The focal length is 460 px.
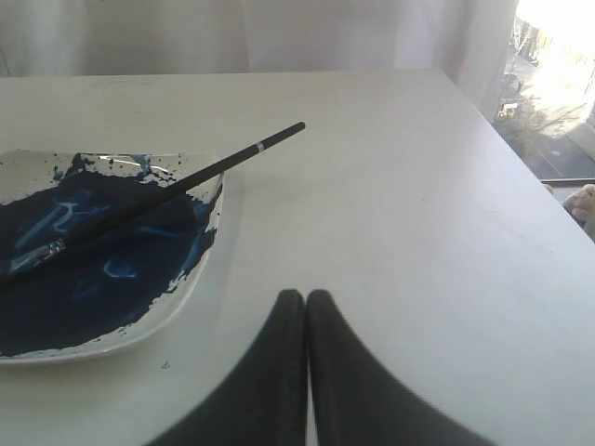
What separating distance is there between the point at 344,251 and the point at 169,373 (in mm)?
162

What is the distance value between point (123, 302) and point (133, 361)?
4.8 centimetres

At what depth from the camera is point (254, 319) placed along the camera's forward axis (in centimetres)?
31.9

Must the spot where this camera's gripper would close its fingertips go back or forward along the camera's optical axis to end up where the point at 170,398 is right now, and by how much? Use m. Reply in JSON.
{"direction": "forward", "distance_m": 0.152}

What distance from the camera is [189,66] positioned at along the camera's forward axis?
777 millimetres

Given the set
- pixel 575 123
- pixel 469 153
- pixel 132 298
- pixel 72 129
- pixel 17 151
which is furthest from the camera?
pixel 575 123

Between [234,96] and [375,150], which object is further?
[234,96]

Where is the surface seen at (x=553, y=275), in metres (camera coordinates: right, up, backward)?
(0.196, -0.055, -0.352)

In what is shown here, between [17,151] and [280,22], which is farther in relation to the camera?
[280,22]

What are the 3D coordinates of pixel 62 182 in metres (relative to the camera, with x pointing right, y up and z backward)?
(-0.227, 0.020, -0.449)

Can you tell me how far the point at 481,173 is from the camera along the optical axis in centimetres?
47.1

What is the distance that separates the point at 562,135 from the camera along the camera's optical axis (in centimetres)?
202.9

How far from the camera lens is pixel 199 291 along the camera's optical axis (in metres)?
0.340

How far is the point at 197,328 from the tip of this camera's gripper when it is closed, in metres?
0.211

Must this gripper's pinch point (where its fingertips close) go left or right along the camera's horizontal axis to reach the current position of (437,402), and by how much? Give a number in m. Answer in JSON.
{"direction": "right", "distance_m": 0.080}

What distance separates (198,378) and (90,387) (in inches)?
2.52

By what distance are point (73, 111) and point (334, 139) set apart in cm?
33.9

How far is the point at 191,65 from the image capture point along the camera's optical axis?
77.6cm

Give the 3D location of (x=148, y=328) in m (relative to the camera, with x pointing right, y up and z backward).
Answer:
(-0.092, -0.078, -0.287)

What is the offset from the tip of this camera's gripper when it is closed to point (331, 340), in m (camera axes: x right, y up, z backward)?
(0.005, 0.007, 0.031)

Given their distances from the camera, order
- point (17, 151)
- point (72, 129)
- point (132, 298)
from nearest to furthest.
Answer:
point (132, 298) < point (17, 151) < point (72, 129)

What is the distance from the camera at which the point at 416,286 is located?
1.125 feet

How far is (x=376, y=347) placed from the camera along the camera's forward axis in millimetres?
300

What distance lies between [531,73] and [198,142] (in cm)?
182.2

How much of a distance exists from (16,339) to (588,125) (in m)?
2.258

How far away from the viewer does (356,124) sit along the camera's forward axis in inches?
22.13

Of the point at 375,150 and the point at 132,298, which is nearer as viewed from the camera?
the point at 132,298
